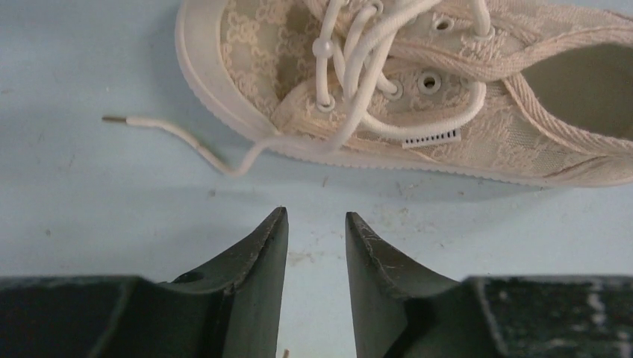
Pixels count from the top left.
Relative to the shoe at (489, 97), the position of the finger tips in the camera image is lower.
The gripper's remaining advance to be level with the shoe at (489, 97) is 2.2 centimeters.
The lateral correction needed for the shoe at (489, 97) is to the right.
